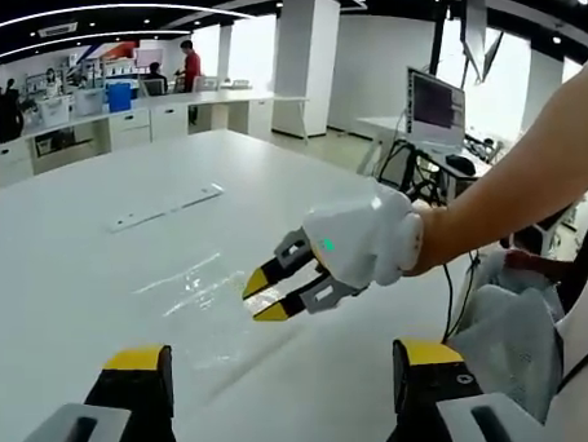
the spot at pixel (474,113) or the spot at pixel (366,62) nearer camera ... the spot at pixel (474,113)
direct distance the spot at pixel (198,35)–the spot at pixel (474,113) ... 6.34m
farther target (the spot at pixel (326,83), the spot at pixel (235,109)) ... the spot at pixel (326,83)
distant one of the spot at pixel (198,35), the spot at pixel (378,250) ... the spot at pixel (198,35)
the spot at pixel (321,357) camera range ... 0.31m
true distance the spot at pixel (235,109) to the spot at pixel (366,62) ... 2.76m
